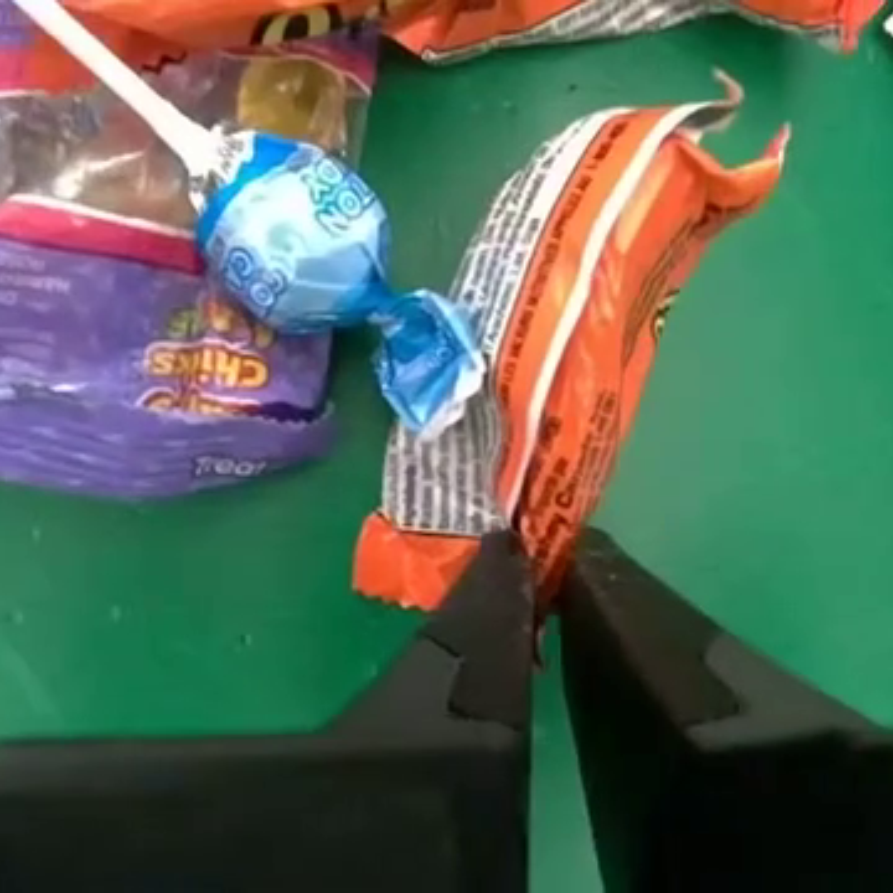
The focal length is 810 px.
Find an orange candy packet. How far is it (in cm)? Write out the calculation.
Position in the image: (618, 202)
Endpoints: (410, 604), (681, 107)
Size in pixels = sqrt((681 - 410)**2 + (604 - 107)**2) = 566 px
True size ~ 6.9 cm
Distance = focal length * true size / size in pixels = 810 * 6.9 / 566 = 9.9 cm
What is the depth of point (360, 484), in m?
0.12
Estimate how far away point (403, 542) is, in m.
0.10
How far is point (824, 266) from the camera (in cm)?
12.1
